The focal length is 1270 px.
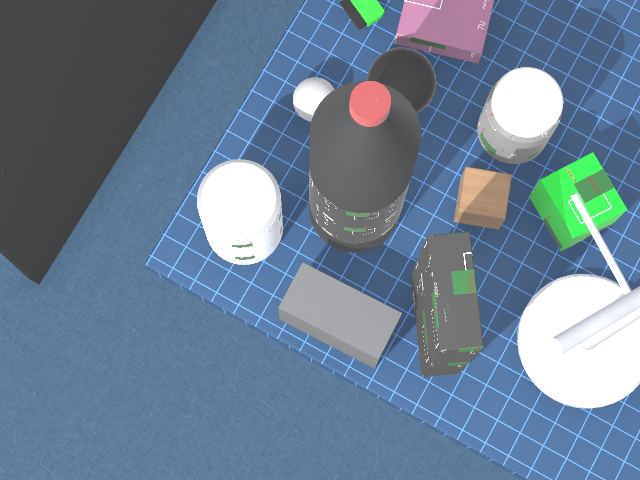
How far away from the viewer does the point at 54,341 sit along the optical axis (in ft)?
6.715

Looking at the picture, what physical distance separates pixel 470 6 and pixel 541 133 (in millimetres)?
169

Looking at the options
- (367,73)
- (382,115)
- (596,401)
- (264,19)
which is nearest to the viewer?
(382,115)

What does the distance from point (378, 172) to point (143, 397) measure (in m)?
1.144

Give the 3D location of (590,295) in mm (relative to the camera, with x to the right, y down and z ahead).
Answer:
(255, 52, 1191)

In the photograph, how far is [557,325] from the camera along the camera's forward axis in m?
1.184

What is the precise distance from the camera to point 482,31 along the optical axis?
1235 mm

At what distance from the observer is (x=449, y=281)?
1.030 meters

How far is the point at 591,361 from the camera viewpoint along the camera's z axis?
117.7cm

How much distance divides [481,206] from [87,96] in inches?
32.36

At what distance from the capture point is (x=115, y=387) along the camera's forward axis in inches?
79.96

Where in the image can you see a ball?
[310,96]

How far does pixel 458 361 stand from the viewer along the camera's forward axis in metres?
1.094

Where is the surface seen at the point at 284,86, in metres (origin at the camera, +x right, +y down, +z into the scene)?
(-0.035, -0.152, 1.250)

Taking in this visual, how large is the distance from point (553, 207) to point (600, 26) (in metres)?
0.218

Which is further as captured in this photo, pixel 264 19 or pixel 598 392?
pixel 264 19

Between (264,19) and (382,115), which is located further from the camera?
(264,19)

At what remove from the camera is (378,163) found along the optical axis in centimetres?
96.7

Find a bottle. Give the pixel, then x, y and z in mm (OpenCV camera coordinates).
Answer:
[361, 164], at (32, -58, 967)
